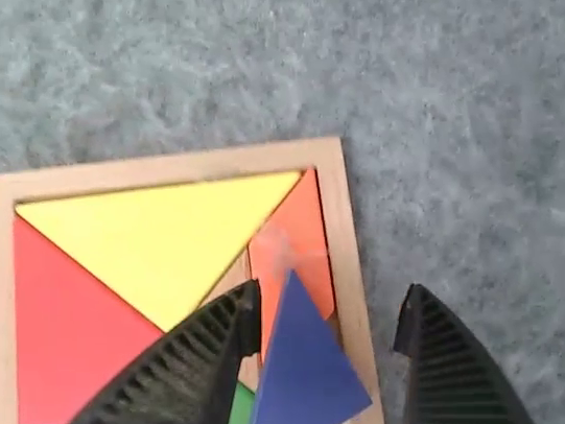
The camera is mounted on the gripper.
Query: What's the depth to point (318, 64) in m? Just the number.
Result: 0.182
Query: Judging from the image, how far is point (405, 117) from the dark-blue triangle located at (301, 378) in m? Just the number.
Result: 0.100
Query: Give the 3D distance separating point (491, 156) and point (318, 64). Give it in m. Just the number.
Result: 0.073
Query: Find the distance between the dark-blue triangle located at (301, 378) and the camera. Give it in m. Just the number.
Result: 0.144
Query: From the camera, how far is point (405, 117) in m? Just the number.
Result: 0.177
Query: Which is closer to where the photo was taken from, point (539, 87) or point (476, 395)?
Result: point (476, 395)
